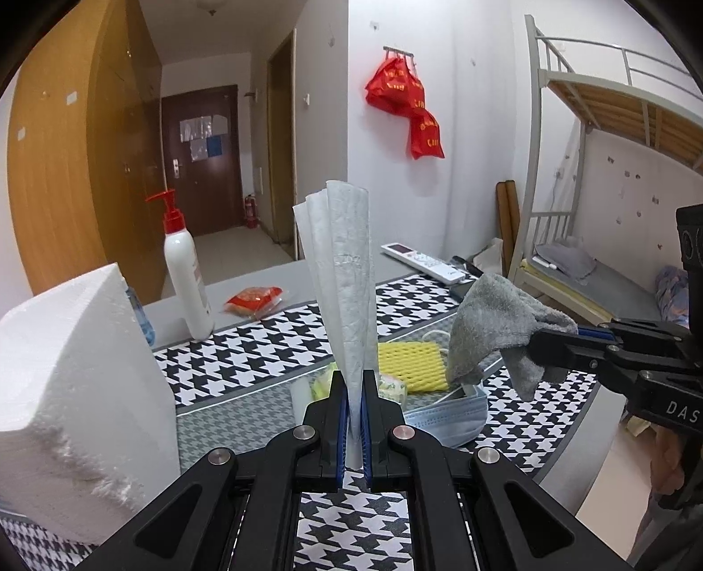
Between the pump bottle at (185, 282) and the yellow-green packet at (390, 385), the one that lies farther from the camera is the pump bottle.
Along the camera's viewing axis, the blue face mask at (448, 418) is 0.20 metres out.
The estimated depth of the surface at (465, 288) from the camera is 0.43 metres.
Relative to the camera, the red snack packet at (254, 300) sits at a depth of 0.38 metres.
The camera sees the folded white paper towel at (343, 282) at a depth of 0.10 metres.
